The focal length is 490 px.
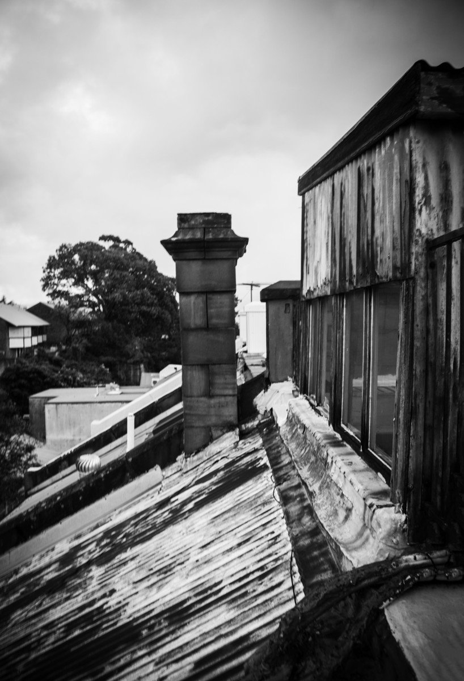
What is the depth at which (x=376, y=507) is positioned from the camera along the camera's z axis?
8.43 ft

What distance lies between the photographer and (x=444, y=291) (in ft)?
7.82

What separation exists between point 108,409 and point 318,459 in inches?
833

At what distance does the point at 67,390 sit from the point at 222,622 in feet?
88.8

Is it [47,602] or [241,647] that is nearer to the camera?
[241,647]

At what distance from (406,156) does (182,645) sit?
2.95 meters

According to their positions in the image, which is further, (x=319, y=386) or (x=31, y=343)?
(x=31, y=343)

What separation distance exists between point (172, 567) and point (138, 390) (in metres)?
24.8

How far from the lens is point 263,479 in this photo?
4148mm

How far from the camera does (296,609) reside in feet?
6.68

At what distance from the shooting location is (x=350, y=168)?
3.53 meters

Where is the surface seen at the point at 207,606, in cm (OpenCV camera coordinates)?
(-15, 160, 292)

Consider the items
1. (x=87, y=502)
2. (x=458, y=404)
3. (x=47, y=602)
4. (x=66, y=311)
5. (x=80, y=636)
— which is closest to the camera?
(x=458, y=404)

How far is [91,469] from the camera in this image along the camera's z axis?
842 centimetres

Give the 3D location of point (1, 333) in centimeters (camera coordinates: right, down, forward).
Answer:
(-1900, -58, 3997)

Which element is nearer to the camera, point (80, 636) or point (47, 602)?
point (80, 636)

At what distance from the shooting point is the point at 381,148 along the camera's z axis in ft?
9.75

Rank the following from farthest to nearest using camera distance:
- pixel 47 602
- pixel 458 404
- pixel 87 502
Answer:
pixel 87 502
pixel 47 602
pixel 458 404

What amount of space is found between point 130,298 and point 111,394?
13990mm

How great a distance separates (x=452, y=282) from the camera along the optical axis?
7.54 feet

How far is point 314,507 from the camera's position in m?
3.21

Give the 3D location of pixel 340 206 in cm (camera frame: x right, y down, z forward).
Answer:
(85, -105, 379)

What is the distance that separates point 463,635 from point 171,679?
1525mm
